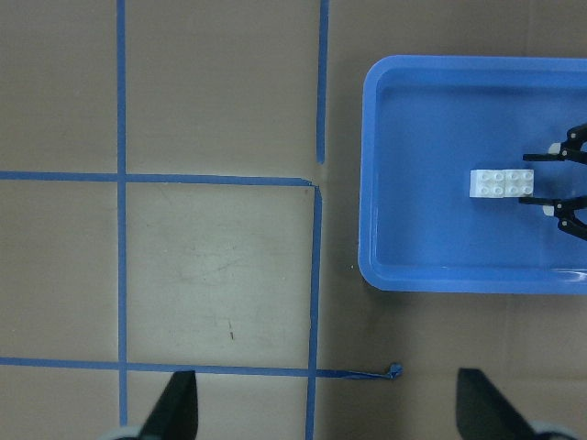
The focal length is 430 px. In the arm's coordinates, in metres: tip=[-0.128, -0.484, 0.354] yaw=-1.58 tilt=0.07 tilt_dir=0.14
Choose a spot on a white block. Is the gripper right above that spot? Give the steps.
White block: at (490, 183)
Going straight down, the gripper lands at: (311, 255)
Error right in the image ≈ 0.206 m
Error up in the image ≈ 0.082 m
Image right, in the arm's axes = (cos(yaw), sin(yaw)) = (cos(-1.58), sin(-1.58)) = (-0.009, -1.000)
Image up, in the arm's axes = (-sin(yaw), cos(yaw)) = (1.000, -0.009)
Move = error right * image right + error up * image up = 0.206 * (-0.009, -1.000) + 0.082 * (1.000, -0.009) = (0.080, -0.207) m
Target = tip + move = (-0.128, -0.484) + (0.080, -0.207) = (-0.048, -0.691) m
Length of the move = sqrt(0.080^2 + (-0.207)^2) = 0.222 m
Lined up (within 0.02 m)? 0.222 >= 0.02, so no
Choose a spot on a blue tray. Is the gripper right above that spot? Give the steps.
Blue tray: at (445, 116)
Going straight down, the gripper lands at: (311, 255)
Error right in the image ≈ 0.161 m
Error up in the image ≈ 0.162 m
Image right, in the arm's axes = (cos(yaw), sin(yaw)) = (cos(-1.58), sin(-1.58)) = (-0.009, -1.000)
Image up, in the arm's axes = (-sin(yaw), cos(yaw)) = (1.000, -0.009)
Move = error right * image right + error up * image up = 0.161 * (-0.009, -1.000) + 0.162 * (1.000, -0.009) = (0.161, -0.162) m
Target = tip + move = (-0.128, -0.484) + (0.161, -0.162) = (0.033, -0.646) m
Length of the move = sqrt(0.161^2 + (-0.162)^2) = 0.228 m
Lined up (within 0.02 m)? 0.228 >= 0.02, so no
